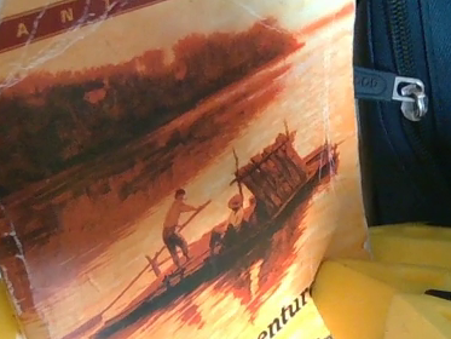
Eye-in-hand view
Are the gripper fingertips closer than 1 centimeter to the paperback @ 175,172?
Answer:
No.
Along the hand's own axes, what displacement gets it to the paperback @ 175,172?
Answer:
0.2 inches left, 0.9 inches up and 0.6 inches forward.
